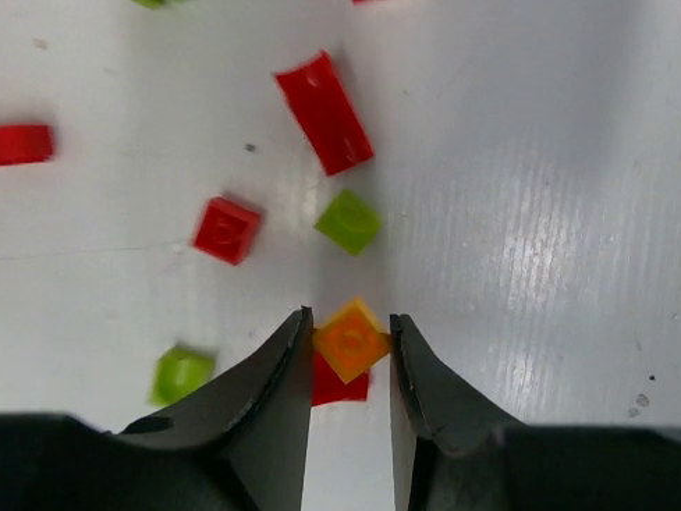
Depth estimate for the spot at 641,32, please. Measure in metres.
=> 0.152
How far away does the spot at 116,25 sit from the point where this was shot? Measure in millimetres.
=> 168
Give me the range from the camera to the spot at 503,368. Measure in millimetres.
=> 178
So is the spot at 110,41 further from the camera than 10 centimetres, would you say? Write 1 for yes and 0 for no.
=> 1
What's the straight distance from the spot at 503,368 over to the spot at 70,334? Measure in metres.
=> 0.148
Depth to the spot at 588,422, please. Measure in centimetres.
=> 17.9
